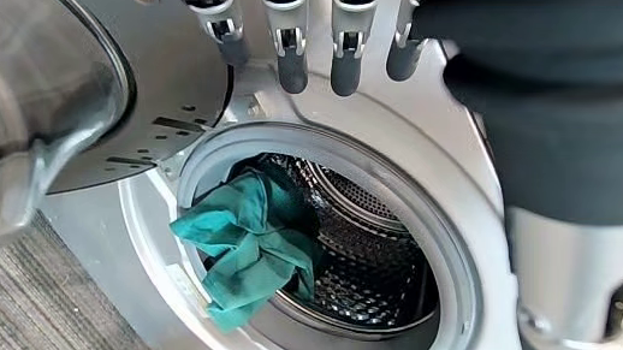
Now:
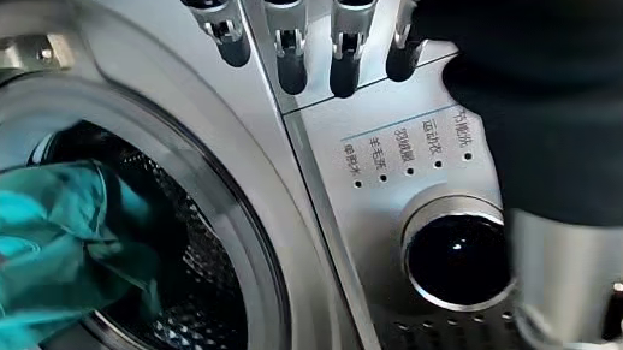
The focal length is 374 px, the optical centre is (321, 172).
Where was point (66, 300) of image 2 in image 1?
[258, 284]
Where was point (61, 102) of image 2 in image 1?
[264, 142]
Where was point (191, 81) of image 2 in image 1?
[381, 116]
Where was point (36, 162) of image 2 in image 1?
[224, 182]
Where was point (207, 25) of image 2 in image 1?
on the gripper
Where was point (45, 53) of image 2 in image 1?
[254, 108]
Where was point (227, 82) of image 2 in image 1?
[415, 114]
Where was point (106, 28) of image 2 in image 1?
hidden
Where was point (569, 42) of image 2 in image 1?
on the gripper
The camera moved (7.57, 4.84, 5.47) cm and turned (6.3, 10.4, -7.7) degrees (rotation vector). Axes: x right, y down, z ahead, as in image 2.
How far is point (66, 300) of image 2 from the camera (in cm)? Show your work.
Match in image 1: (258, 284)
Lens distortion: small
Corrected for the turn = (258, 284) rotated by (-6.3, -10.4, 7.7) degrees = (162, 323)
Shift in x = 162 - 66 = 96 px
Pixels from centre = 162 - 321 = -159 px
Depth = (focal length · move right - pixels from centre · move ahead) / shift = (374 · 7.57 - (-159) · 5.47) / 96 = (2831.18 - (-869.73)) / 96 = 3700.91 / 96 = 38.6 cm
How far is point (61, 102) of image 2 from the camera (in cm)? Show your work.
Match in image 1: (264, 142)
Lens distortion: small
Corrected for the turn = (264, 142) rotated by (-6.3, -10.4, 7.7) degrees = (194, 170)
Shift in x = 194 - 61 = 133 px
Pixels from centre = 194 - 321 = -127 px
Depth = (focal length · move right - pixels from centre · move ahead) / shift = (374 · 7.57 - (-127) · 5.47) / 133 = (2831.18 - (-694.69)) / 133 = 3525.87 / 133 = 26.5 cm
